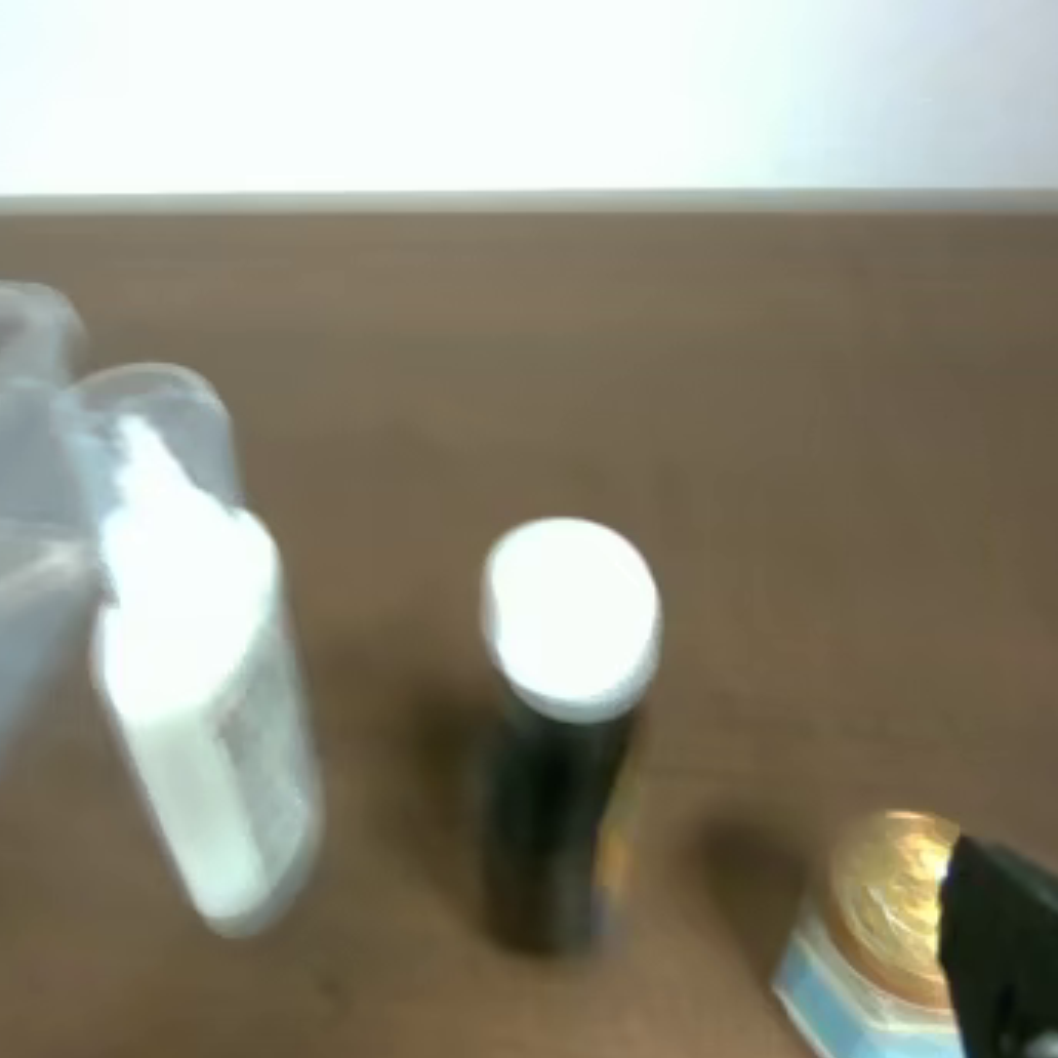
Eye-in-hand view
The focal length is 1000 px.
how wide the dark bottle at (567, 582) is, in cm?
2.8
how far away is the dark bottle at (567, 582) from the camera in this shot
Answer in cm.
18.8
